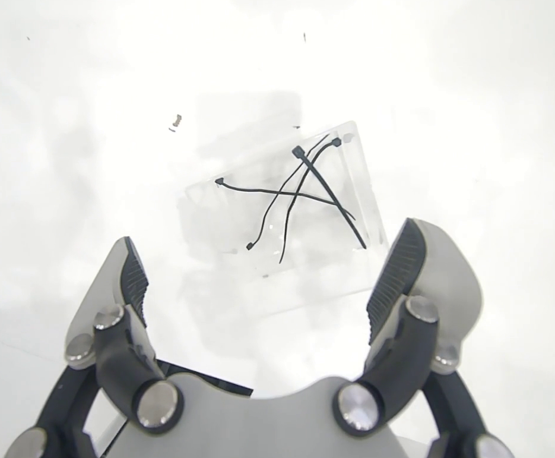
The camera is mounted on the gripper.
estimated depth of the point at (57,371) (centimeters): 118.9
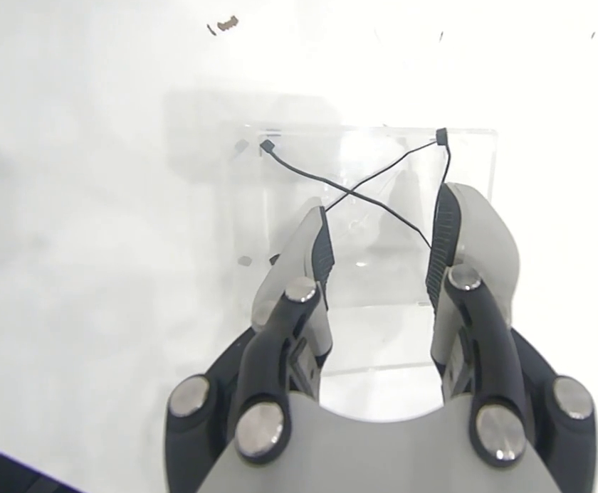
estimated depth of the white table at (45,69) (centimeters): 14.3
